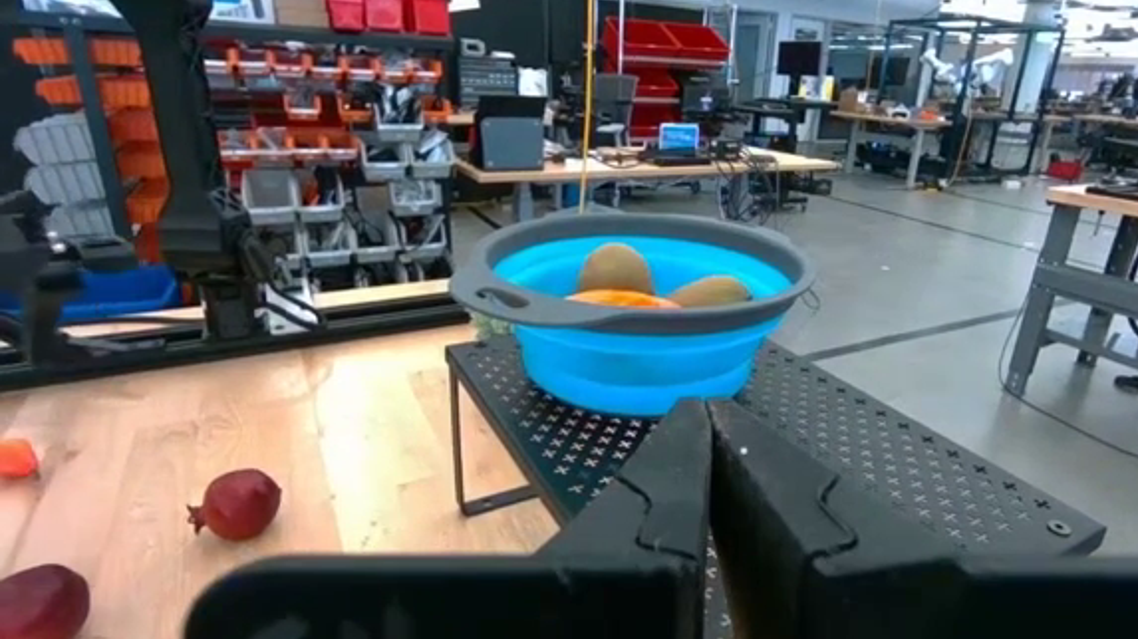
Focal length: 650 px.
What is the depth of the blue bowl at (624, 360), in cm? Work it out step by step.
Actual size: about 15.7 cm
Edge pixels: (472, 309), (780, 321)
Apparent size = sqrt((780 - 472)^2 + (321 - 309)^2) = 308 px
Distance from the camera = focal length * actual size / apparent size = 650 * 15.7 / 308 = 33.1 cm
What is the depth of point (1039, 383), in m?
2.729
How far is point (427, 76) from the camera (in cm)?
222.5
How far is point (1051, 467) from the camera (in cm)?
213.6
